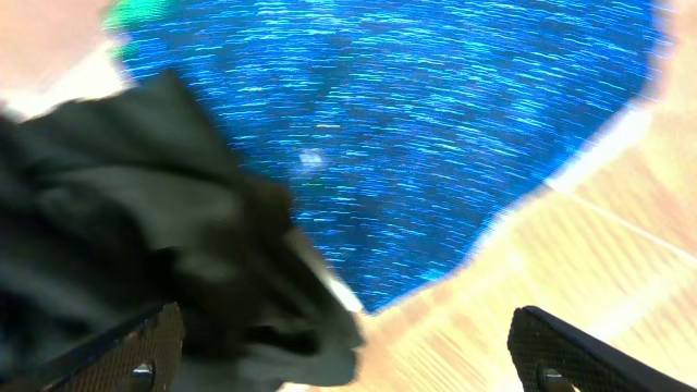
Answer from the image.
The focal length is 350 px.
From the camera's viewpoint, the closer of point (294,28) and point (459,234) is point (294,28).
From the camera's viewpoint, the closer of point (636,46) and point (418,329) is point (636,46).
From the camera's viewpoint, the closer of point (379,211) and point (455,308) is point (379,211).
From the lens, point (391,85) is about 16.4 centimeters away.
A string stretched from point (391,85) to point (418,329) would measure 17.9 centimeters.
